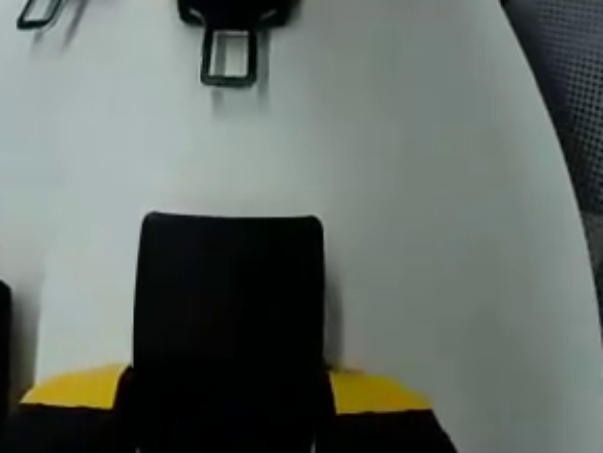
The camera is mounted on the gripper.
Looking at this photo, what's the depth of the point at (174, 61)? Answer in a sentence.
Its depth is about 6.8 in.
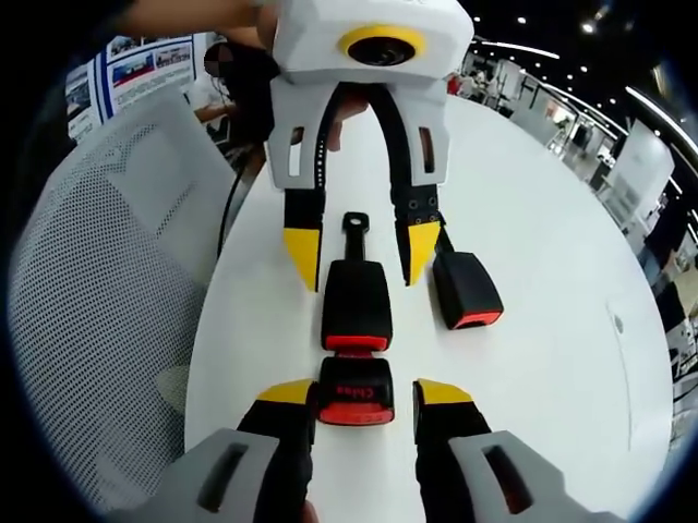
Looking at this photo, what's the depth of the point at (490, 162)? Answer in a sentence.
Its depth is about 17.0 in.
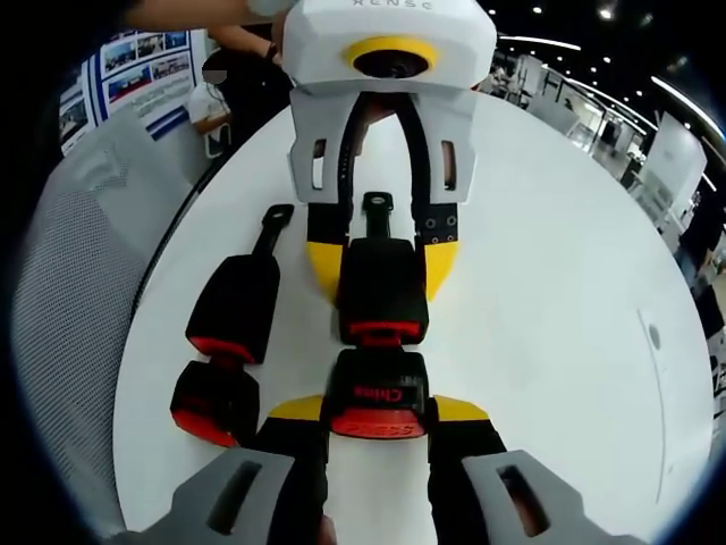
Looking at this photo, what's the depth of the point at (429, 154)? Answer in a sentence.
Its depth is about 4.4 in.
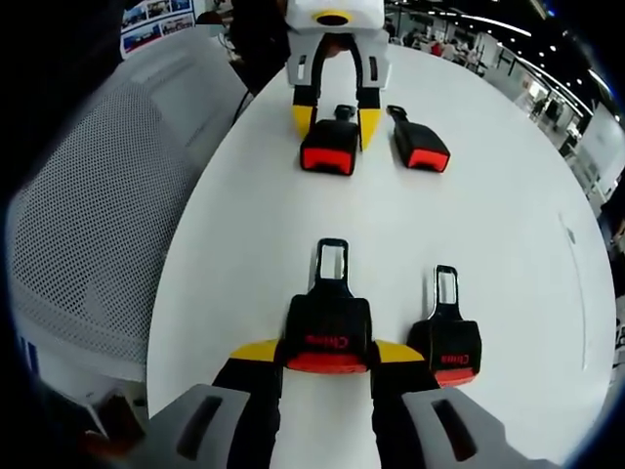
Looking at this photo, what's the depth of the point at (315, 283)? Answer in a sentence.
Its depth is about 5.2 in.
